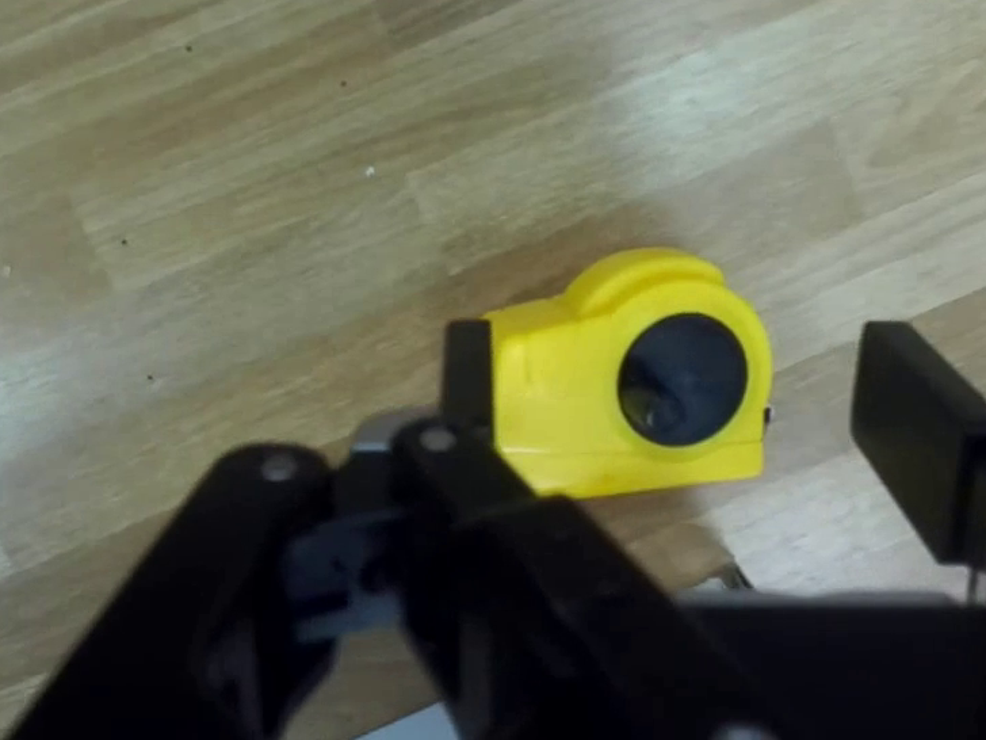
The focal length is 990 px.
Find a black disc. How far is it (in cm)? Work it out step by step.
Pixel: (684, 362)
Edges: (634, 428), (731, 332)
Apparent span = √((731 - 634)² + (428 - 332)²) = 136 px
True span ≈ 2.6 cm
Distance from the camera = focal length × true span / apparent span = 990 × 2.6 / 136 = 18.9 cm
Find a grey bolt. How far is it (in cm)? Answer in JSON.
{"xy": [281, 464], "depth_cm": 11.4}
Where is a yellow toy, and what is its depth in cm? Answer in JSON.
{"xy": [630, 358], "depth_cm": 18.8}
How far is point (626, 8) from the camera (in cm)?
22.9
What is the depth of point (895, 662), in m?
0.09
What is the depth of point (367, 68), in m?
0.23
